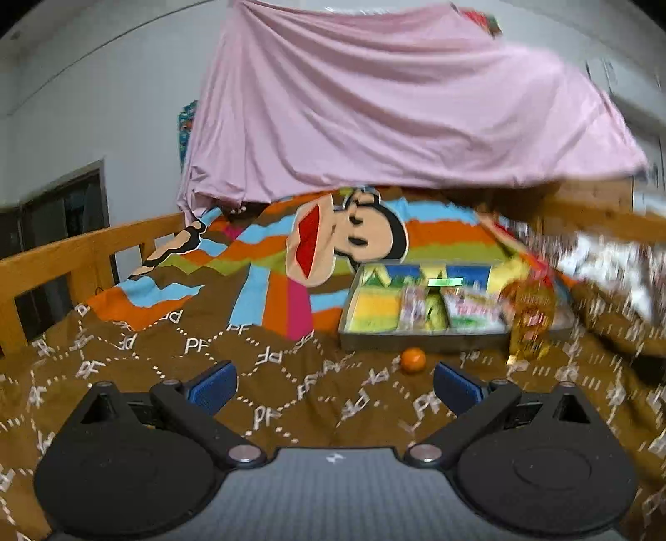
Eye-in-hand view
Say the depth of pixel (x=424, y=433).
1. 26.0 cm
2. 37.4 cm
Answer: 1.
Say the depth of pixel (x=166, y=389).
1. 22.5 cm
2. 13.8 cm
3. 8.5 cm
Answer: 3.
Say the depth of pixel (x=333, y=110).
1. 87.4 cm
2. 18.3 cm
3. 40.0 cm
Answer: 1.
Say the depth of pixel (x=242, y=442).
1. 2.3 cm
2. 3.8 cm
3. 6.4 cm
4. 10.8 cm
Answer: 3.
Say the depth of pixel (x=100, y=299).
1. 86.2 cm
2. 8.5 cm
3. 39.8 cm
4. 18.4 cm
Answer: 3.
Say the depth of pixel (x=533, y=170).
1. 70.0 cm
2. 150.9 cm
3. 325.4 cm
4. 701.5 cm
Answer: 1.
